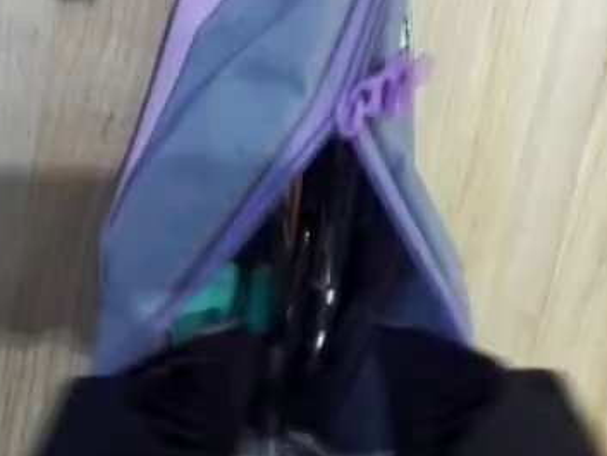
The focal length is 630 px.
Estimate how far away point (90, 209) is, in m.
0.229
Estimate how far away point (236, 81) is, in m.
0.191
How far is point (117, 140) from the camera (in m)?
0.228
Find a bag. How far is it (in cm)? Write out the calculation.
Position in the image: (296, 155)
Edges: (104, 234), (446, 234)
Span in pixels = 446 - 104 = 342 px
Real span ≈ 10.7 cm
Depth = focal length * real span / span in pixels = 630 * 10.7 / 342 = 19.7 cm
